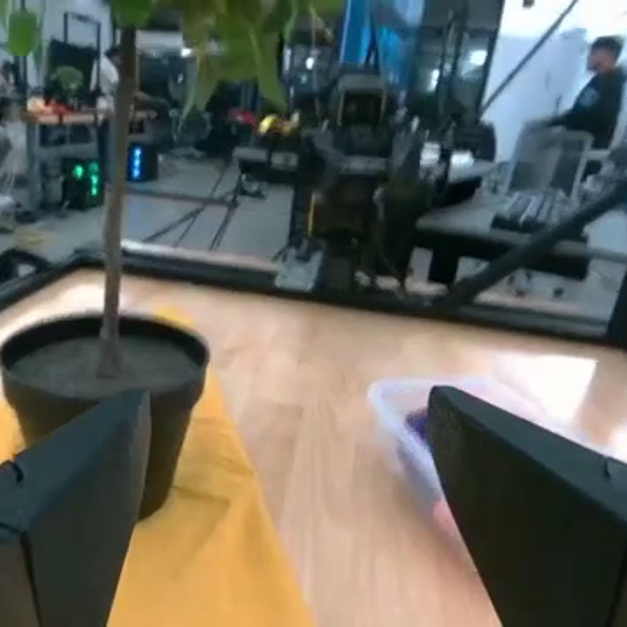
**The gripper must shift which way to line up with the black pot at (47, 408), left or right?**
I'm going with left.

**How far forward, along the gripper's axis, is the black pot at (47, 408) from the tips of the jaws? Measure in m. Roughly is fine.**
0.15 meters more.

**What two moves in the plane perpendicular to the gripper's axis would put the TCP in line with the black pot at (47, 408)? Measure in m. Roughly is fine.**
The gripper should go 0.11 meters to the left and 0.08 meters down.

